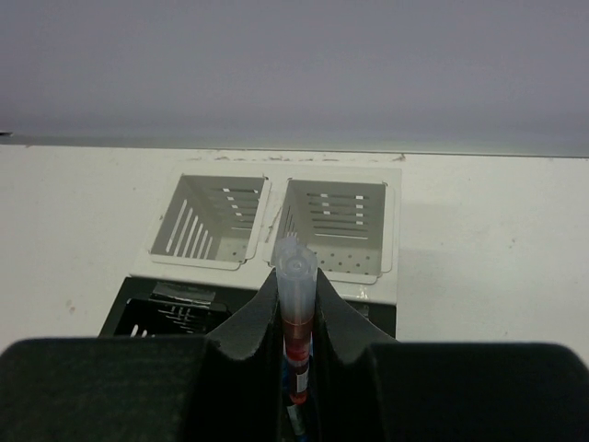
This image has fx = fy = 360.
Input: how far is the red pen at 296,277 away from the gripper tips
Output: 41 mm
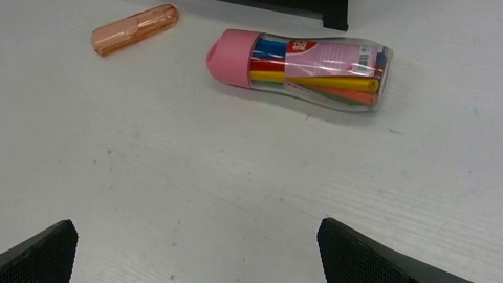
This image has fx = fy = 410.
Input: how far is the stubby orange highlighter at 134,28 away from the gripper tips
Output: 274 mm
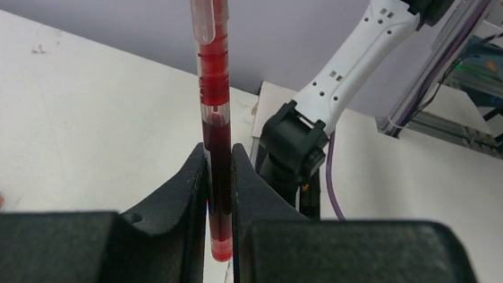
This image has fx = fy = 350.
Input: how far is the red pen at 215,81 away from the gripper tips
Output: 53 mm
